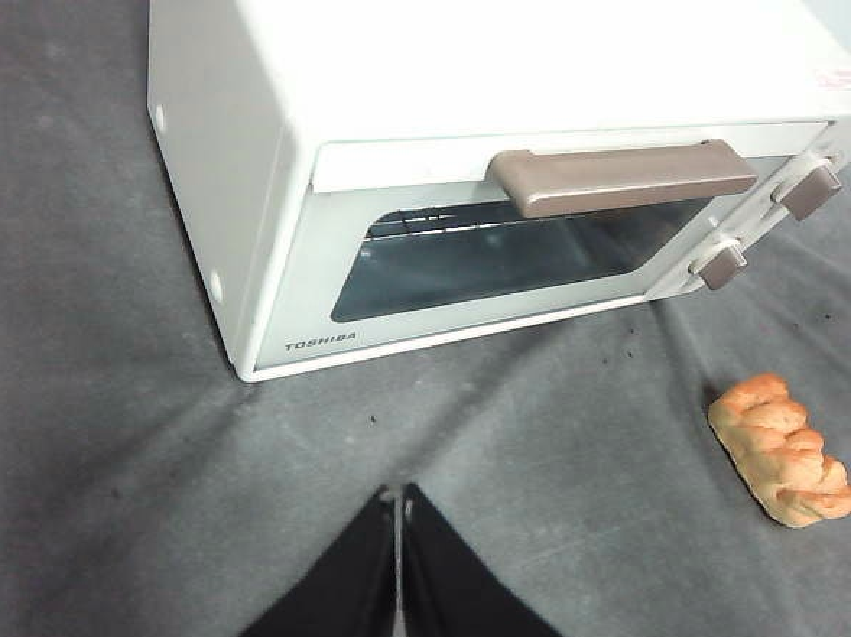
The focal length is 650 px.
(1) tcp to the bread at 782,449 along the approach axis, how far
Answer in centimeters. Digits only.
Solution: 28.3
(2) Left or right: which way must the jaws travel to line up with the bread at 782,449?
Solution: right
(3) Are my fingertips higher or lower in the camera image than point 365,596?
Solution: higher
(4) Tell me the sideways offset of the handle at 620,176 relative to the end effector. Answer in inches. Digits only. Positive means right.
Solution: 3.5
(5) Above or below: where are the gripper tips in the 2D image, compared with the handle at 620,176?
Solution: below
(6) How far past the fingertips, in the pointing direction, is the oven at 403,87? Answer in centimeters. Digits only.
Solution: 14.5
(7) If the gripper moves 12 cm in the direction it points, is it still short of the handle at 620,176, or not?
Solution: yes
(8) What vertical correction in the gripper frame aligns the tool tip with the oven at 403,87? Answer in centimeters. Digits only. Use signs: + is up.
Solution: 7.6
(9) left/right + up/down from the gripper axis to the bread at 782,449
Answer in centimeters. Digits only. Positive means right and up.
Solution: (25.4, -14.7)
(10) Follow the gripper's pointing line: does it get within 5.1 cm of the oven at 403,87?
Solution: no
